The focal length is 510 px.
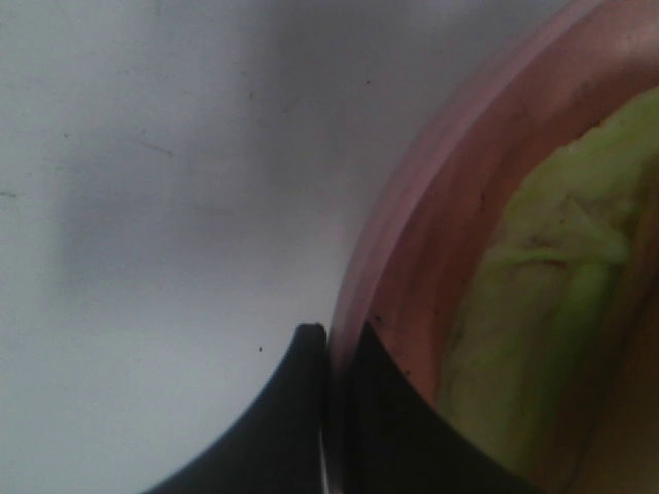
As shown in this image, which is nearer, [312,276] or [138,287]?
[138,287]

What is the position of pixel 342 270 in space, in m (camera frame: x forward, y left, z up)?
(0.196, -0.005, -0.016)

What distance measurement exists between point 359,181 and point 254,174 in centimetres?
3.9

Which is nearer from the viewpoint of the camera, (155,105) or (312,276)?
(155,105)

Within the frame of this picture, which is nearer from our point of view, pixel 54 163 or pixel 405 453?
pixel 405 453

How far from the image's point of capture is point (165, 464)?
7.77 inches

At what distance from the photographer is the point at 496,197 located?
126 millimetres

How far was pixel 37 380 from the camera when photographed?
16.9 centimetres

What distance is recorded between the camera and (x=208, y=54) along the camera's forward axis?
0.505 feet

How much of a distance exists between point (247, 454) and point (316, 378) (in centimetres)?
2.5

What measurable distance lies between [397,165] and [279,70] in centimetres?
5.6

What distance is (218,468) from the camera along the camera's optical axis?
6.4 centimetres

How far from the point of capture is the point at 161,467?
0.647 feet

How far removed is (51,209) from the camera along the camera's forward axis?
0.153 m

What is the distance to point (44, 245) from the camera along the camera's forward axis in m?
0.156

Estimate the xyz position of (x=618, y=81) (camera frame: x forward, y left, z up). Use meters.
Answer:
(0.124, -0.069, 0.035)
